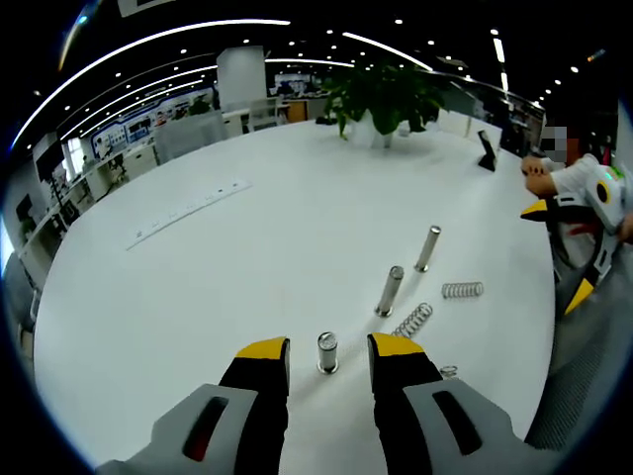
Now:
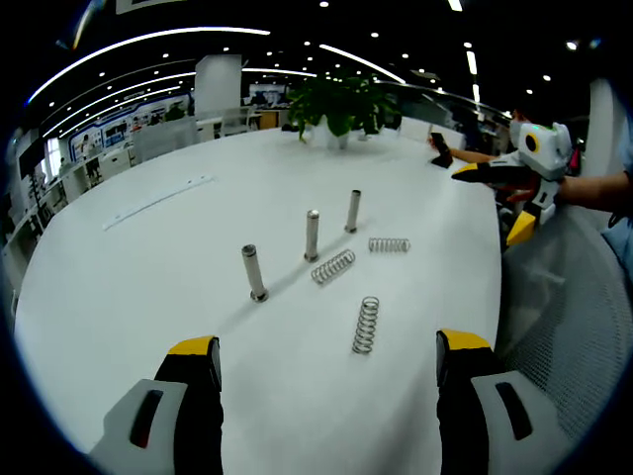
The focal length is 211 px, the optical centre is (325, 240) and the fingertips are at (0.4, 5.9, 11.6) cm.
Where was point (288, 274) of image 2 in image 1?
[358, 336]
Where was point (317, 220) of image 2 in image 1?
[400, 280]
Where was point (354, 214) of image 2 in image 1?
[428, 253]
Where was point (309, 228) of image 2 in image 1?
[388, 285]
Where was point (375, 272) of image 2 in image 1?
[451, 327]
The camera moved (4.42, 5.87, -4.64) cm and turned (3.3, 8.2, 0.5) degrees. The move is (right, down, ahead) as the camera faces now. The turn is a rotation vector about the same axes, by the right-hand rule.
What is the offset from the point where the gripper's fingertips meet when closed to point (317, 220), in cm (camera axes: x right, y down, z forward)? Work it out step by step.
Same point in image 1: (400, 280)
Lens distortion: small
Without the rotation = (400, 280) rotated by (-3.3, -8.2, -0.5) degrees = (368, 290)
Parallax in y = 290 − 220 = 70 px
Pixels from centre = 290 − 240 = 50 px
Depth = (focal length × move down − pixels from centre × move ahead) ÷ parallax = (211 × 5.87 − 50 × (-4.64)) ÷ 70 = (1238.57 − (-232)) ÷ 70 = 1470.57 ÷ 70 = 21.0 cm
Right of the camera = (x − centre x) × depth ÷ focal length = (317 − 325) × 21.0 ÷ 211 = -0.8 cm
Down from the camera = (y − centre y) × depth ÷ focal length = (220 − 240) × 21.0 ÷ 211 = -2.0 cm
Offset = (right, down, depth) − fingertips = (-0.8, -2.0, 21.0) − (0.4, 5.9, 11.6) = (-1.2, -7.9, 9.4) cm
If I closed now, would that point be between the fingertips? no
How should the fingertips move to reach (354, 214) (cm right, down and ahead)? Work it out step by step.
Same point in image 1: (428, 253)
Lens distortion: small
Without the rotation = (428, 253) rotated by (-3.3, -8.2, -0.5) degrees = (393, 263)
Parallax in y = 263 − 214 = 49 px
Pixels from centre = 263 − 240 = 23 px
Depth = (focal length × move down − pixels from centre × move ahead) ÷ parallax = (211 × 5.87 − 23 × (-4.64)) ÷ 49 = (1238.57 − (-106.72)) ÷ 49 = 1345.29 ÷ 49 = 27.5 cm
Right of the camera = (x − centre x) × depth ÷ focal length = (354 − 325) × 27.5 ÷ 211 = 3.8 cm
Down from the camera = (y − centre y) × depth ÷ focal length = (214 − 240) × 27.5 ÷ 211 = -3.4 cm
Offset = (right, down, depth) − fingertips = (3.8, -3.4, 27.5) − (0.4, 5.9, 11.6) = (3.4, -9.3, 15.9) cm
If I closed now, would that point be between the fingertips? no
